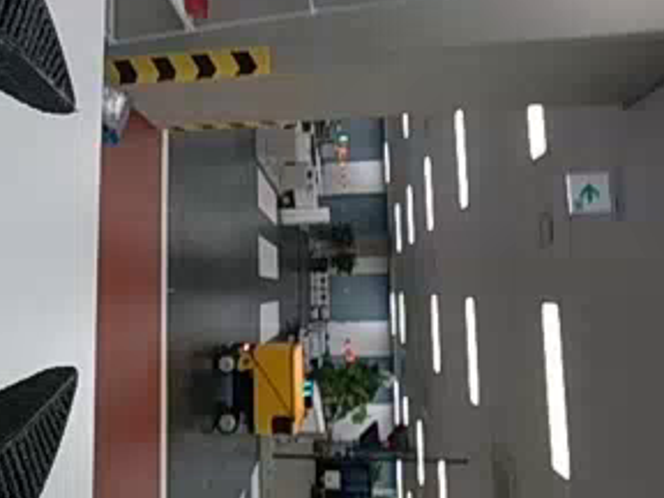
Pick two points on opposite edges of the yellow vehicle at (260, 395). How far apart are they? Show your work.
Physical span ≈ 73.9 cm
Opposite edges: (260, 344), (260, 434)
Span in pixels = 434 - 344 = 90 px
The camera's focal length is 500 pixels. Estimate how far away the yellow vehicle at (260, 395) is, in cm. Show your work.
Distance from the camera = focal length × physical span / span in pixels = 500 × 73.9 / 90 = 410.6 cm
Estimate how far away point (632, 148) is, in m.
2.713
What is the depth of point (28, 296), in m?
0.458
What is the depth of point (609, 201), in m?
2.850
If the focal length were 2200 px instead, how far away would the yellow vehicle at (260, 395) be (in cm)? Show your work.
Distance from the camera = focal length × physical span / span in pixels = 2200 × 73.9 / 90 = 1806.4 cm
